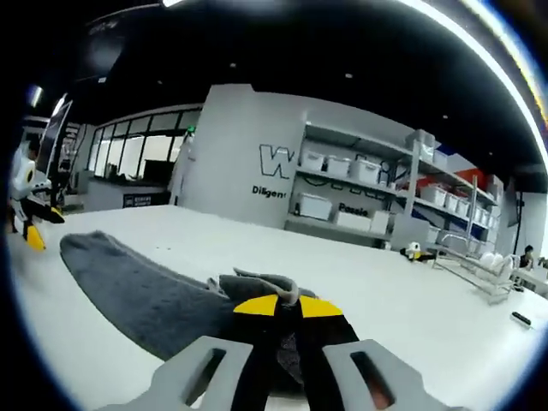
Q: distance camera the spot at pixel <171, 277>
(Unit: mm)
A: roughly 272mm
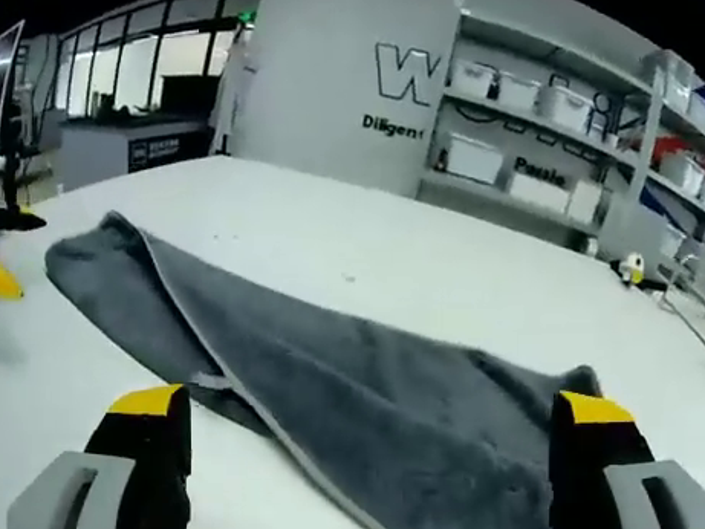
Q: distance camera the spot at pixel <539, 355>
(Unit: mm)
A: roughly 364mm
